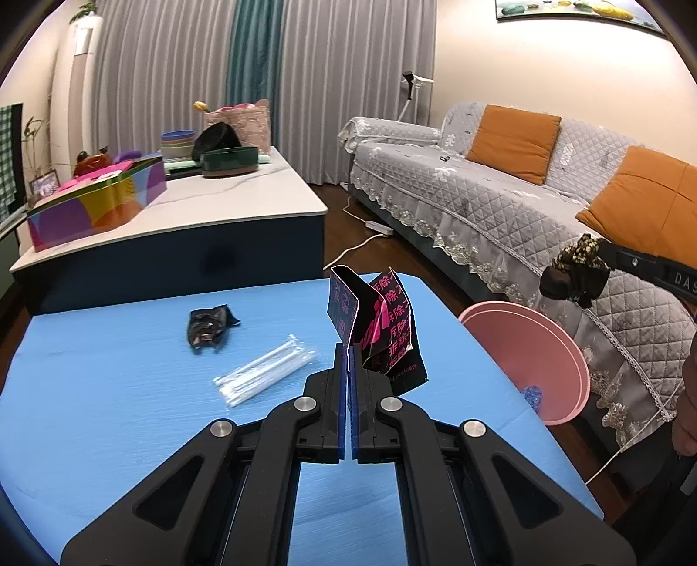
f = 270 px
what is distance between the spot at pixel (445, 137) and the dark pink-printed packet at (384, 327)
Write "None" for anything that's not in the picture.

78 inches

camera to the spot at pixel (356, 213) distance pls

63 inches

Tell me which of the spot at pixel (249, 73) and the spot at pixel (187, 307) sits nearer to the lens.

the spot at pixel (187, 307)

